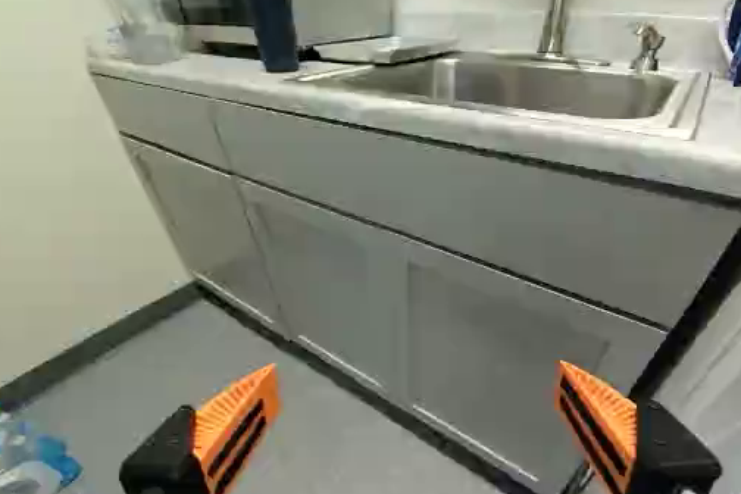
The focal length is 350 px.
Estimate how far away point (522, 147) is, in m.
0.399
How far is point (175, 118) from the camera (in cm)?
78.7
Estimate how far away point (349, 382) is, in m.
1.067
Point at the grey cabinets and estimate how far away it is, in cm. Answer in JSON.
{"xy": [322, 259], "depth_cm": 76.7}
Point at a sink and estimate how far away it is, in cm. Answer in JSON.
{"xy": [521, 83], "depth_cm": 76.3}
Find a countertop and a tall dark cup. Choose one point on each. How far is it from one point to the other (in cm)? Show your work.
Countertop: pixel (740, 149), depth ~ 31.3 cm
Tall dark cup: pixel (266, 16), depth ~ 61.0 cm
Difference across the image ~ 67.0 cm
Depth difference = 61.0 - 31.3 = 29.7 cm
Total distance = sqrt(difference across the image**2 + depth difference**2) = sqrt(67.0**2 + 29.7**2) = 73.3 cm
